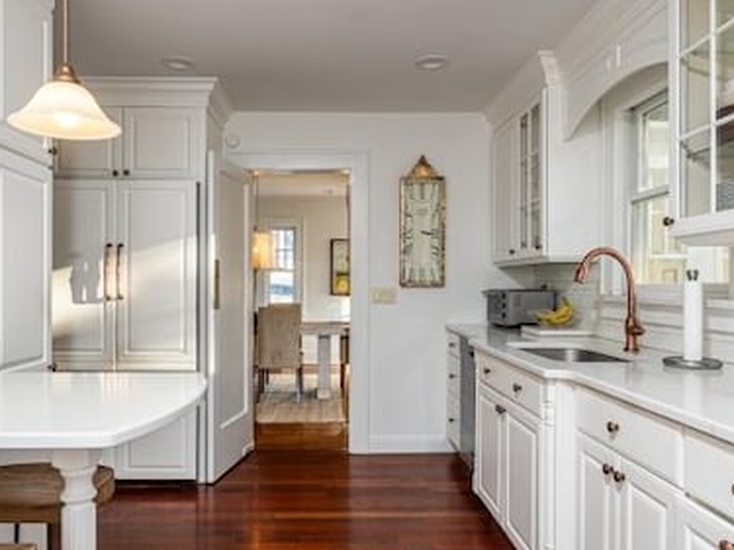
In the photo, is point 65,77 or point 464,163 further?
point 464,163

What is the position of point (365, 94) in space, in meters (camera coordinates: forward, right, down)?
(4.17, -0.02, -1.15)

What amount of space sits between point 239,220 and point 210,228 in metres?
0.51

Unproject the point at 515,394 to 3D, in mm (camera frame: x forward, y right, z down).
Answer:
(2642, 614, 497)

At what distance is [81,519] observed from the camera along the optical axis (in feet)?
4.77

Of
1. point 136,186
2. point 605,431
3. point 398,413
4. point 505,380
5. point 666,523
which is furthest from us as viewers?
point 398,413

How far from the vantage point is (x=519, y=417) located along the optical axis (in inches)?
102

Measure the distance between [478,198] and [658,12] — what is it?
221 cm

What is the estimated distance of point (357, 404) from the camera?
14.8 feet

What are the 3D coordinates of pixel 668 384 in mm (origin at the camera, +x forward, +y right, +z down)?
(1866, 874, 321)

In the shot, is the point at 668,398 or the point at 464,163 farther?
the point at 464,163

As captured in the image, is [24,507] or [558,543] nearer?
[24,507]

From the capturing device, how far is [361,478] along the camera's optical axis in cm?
389

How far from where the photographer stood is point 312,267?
8912 millimetres

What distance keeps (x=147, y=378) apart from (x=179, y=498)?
1920mm

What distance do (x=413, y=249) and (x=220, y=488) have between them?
2.07m

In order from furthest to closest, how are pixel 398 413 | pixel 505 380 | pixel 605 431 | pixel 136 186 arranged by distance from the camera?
1. pixel 398 413
2. pixel 136 186
3. pixel 505 380
4. pixel 605 431

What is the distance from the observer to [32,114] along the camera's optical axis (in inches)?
65.6

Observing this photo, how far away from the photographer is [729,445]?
4.35 feet

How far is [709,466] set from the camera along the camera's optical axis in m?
1.39

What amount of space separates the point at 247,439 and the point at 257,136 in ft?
7.01

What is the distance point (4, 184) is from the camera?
7.16 ft

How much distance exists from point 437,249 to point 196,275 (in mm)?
1721
